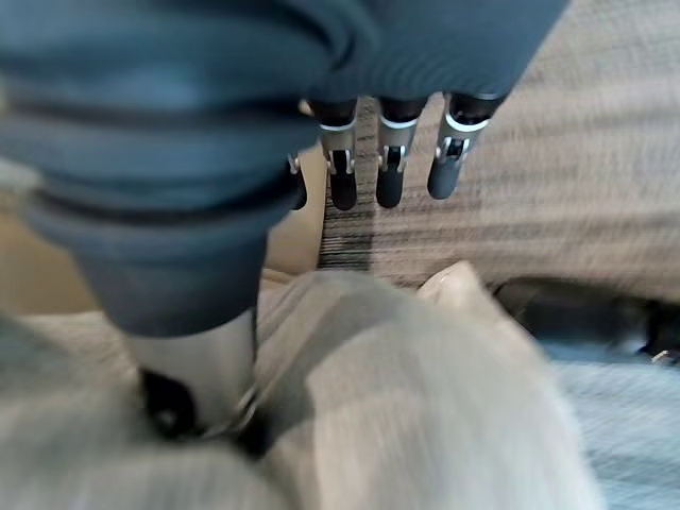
Prompt: Tell me the distance from the viewpoint to the spot at (448, 459). I need it in cm.
Response: About 7.5 cm.

Prompt: From where this photo was taken, how far away is the spot at (50, 355) in cm?
Response: About 6.7 cm.

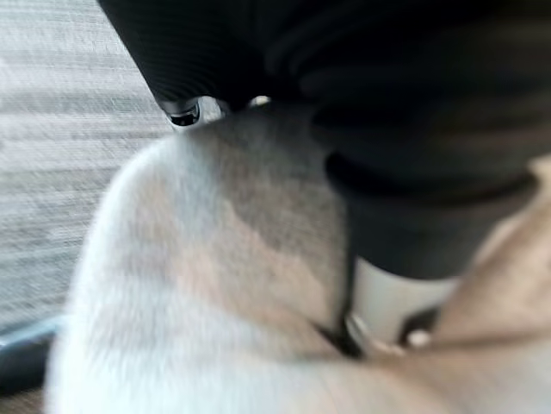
Prompt: Tell me the distance from the viewpoint to the spot at (358, 362). I need it in cm.
Response: About 9.4 cm.

Prompt: From where this photo was taken, how far away is the spot at (380, 14) in cm?
Response: About 5.1 cm.

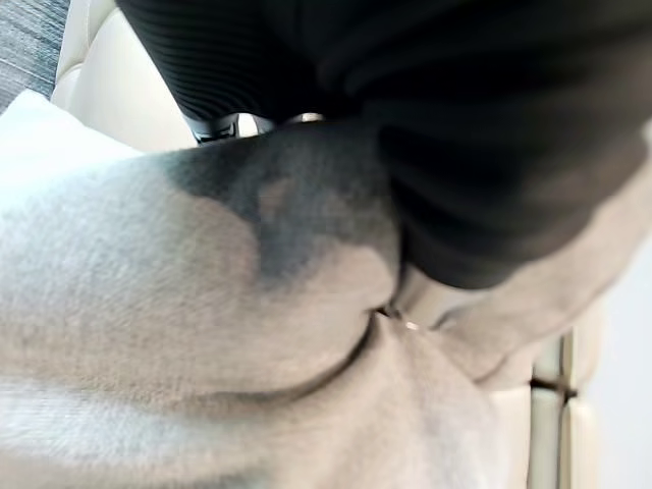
Prompt: Tell me the distance from the viewpoint to the spot at (599, 266). I need it in cm.
Response: About 8.6 cm.

Prompt: From where this photo was taken, how far away is the spot at (175, 17) in cm?
Response: About 6.2 cm.

